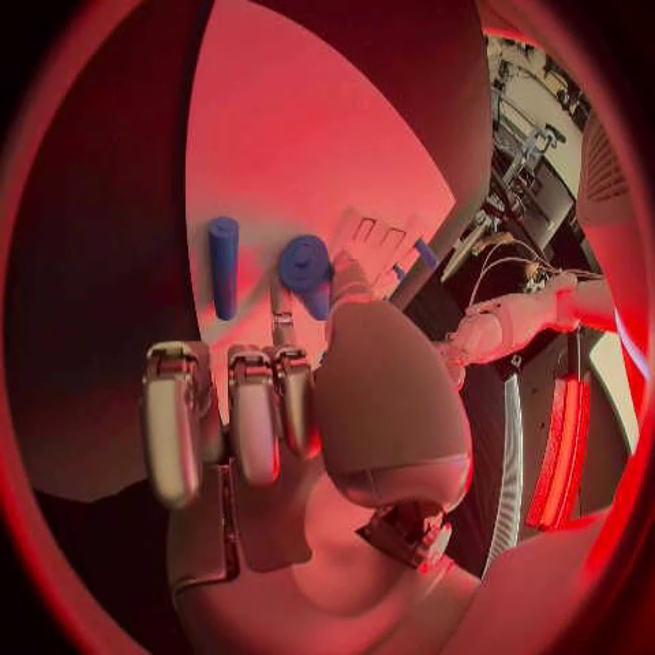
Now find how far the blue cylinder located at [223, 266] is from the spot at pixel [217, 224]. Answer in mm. 16 mm
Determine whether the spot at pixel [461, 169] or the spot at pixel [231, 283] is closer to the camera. the spot at pixel [231, 283]
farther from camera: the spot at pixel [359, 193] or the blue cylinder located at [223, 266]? the spot at pixel [359, 193]
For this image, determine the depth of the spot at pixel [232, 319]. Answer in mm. 130 mm
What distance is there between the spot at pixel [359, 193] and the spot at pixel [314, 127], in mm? 59 mm
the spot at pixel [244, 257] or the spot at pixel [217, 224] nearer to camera the spot at pixel [217, 224]
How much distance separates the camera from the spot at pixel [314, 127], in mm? 70 mm
